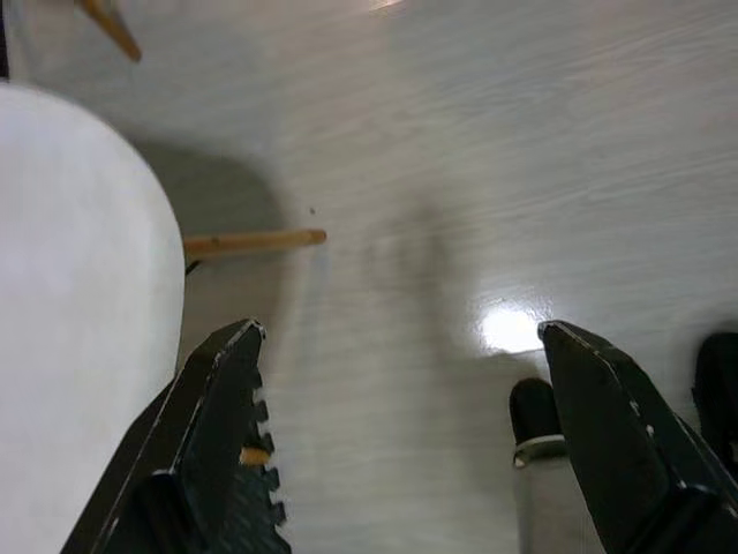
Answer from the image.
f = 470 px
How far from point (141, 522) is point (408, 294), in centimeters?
About 67.9cm apart.
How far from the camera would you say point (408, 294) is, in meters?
Its depth is about 0.739m.
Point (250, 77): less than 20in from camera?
no
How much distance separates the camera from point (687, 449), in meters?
Somewhere near 0.068m.
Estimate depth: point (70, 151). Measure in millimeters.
Roughly 333mm from the viewpoint.
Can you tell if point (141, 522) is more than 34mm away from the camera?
yes
